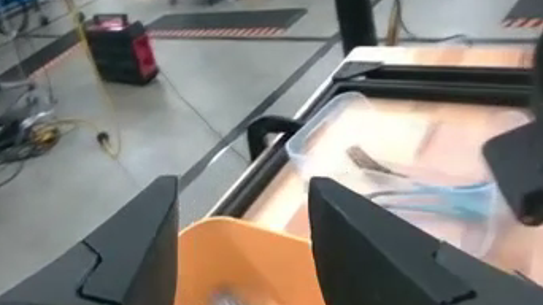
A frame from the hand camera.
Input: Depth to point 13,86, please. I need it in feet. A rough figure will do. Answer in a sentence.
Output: From the look of it, point 13,86 is 11 feet from the camera.
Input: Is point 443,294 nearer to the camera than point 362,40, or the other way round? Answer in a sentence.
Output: Measured from the camera, the closer of point 362,40 and point 443,294 is point 443,294.
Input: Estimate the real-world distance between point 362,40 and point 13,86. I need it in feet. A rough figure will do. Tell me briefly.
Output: As the crow flies, point 362,40 to point 13,86 is 8 feet.
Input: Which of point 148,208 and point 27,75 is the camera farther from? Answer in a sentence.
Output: Seen from the camera, of point 148,208 and point 27,75 the further one is point 27,75.
